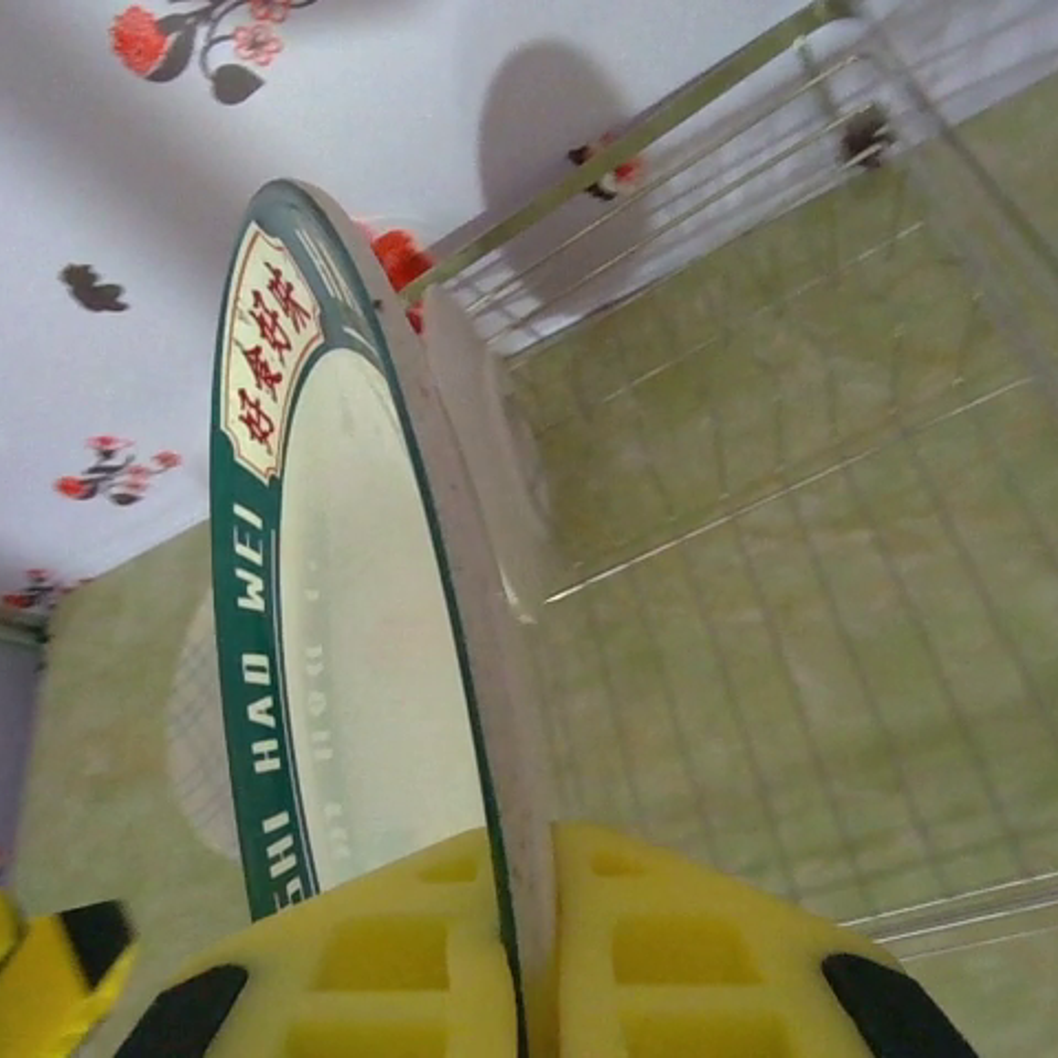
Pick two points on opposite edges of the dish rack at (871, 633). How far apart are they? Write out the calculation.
Actual size ≈ 42.2 cm
Opposite edges: (717, 66), (979, 940)
Size in the image = sqrt((979 - 717)^2 + (940 - 66)^2) = 912 px
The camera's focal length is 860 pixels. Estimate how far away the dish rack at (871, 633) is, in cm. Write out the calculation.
Depth = focal length * actual size / size in the image = 860 * 42.2 / 912 = 39.8 cm
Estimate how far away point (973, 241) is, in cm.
44.4
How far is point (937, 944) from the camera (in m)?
0.350
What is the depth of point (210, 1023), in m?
0.057
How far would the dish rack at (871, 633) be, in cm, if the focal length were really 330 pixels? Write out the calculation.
Depth = focal length * actual size / size in the image = 330 * 42.2 / 912 = 15.3 cm
